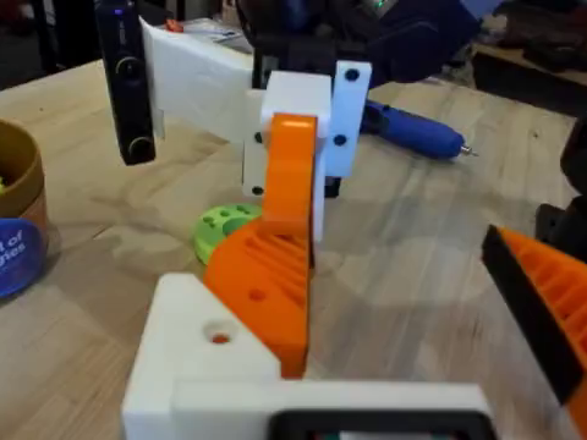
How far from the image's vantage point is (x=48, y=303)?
336 millimetres

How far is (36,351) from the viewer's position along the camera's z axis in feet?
0.99

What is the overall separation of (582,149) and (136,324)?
1.334 feet

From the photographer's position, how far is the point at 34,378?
28.8cm

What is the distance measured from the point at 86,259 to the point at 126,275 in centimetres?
4.0

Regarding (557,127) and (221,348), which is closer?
(221,348)

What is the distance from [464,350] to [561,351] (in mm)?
264

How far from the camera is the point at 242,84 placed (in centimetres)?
27.2

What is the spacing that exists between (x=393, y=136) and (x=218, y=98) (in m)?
0.40

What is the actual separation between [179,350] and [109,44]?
0.26 m

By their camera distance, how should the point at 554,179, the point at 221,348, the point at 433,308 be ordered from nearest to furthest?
the point at 221,348
the point at 433,308
the point at 554,179

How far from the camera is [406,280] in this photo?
424mm

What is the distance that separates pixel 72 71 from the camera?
69.0 centimetres

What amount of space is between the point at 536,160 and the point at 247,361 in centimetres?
70.6

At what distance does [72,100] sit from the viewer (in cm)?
61.0

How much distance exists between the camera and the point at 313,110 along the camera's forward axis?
194 mm

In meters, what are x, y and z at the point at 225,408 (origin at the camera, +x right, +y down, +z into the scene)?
(-0.013, 0.036, 0.083)

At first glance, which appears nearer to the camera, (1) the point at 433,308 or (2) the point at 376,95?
(1) the point at 433,308

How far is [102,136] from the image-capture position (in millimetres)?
547

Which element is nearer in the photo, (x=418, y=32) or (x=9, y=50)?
(x=418, y=32)

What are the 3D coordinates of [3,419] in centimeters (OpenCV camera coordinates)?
(-17.7, 12.2, 26.4)

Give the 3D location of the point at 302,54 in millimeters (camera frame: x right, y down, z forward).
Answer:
(5, -87, 234)

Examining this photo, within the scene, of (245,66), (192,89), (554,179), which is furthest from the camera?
(554,179)
